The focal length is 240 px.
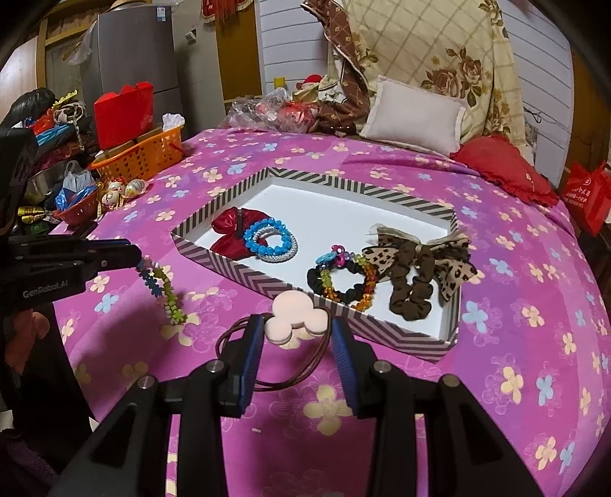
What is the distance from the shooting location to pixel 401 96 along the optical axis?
730mm

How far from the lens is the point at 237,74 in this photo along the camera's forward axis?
1.094 m

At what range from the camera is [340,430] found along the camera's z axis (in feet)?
0.447

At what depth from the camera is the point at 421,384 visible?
0.223 ft

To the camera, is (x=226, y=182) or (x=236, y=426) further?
(x=226, y=182)

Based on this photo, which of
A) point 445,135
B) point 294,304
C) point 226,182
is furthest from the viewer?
point 445,135

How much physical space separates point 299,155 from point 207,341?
51.6 cm

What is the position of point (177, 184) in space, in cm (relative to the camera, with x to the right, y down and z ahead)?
(-27.5, -18.2, 48.0)

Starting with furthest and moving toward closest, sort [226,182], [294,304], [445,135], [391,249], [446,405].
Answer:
[445,135] → [226,182] → [391,249] → [294,304] → [446,405]

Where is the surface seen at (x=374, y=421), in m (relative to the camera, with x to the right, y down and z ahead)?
(0.060, 0.119, 0.138)

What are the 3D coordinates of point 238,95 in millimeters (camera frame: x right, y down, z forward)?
(-359, -1072, 1199)

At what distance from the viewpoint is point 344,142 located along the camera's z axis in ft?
1.984

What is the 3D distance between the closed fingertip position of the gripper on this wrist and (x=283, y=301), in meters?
0.017

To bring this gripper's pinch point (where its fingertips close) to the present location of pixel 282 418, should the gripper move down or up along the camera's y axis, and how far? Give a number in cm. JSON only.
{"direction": "down", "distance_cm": 8.0}

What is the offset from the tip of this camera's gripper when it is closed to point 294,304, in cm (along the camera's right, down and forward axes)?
(-0.1, -1.2, 0.4)

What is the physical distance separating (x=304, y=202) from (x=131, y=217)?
35.7 centimetres

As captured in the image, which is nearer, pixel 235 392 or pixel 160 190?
pixel 235 392

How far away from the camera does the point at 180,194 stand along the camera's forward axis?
0.444 m

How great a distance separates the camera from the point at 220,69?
43.54 inches

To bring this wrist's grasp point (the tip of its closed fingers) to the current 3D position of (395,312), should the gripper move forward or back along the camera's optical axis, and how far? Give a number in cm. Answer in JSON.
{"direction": "forward", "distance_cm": 7.5}

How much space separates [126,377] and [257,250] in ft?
0.663

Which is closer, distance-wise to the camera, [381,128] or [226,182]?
[226,182]

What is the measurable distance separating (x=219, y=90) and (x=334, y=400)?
1.768 metres

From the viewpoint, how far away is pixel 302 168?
0.465 metres

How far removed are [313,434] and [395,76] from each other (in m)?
1.214

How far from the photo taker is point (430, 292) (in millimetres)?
201

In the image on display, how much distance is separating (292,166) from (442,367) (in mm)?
448
